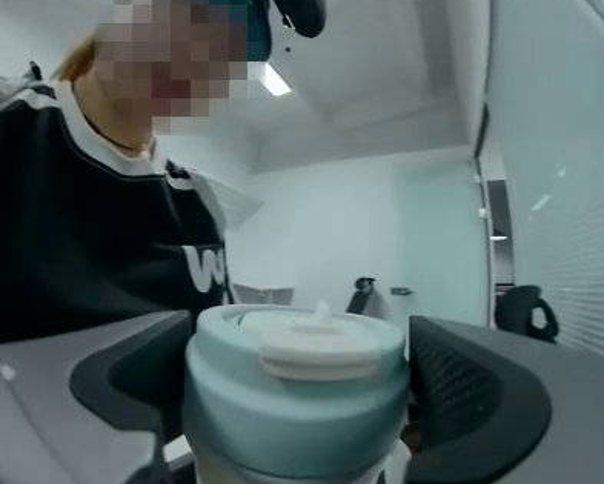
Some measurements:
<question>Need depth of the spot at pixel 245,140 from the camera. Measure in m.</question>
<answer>3.35 meters</answer>
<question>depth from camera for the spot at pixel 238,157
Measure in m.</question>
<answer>3.34 meters</answer>
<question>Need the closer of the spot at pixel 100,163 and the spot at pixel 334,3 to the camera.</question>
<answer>The spot at pixel 100,163</answer>
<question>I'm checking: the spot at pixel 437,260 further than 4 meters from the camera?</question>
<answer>No</answer>
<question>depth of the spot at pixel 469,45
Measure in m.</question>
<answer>1.07 meters</answer>
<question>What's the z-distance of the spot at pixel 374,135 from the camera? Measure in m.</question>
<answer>2.53 meters</answer>
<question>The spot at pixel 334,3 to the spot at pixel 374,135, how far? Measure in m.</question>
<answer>1.50 meters</answer>
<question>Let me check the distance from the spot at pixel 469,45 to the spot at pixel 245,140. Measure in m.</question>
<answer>3.11 meters</answer>
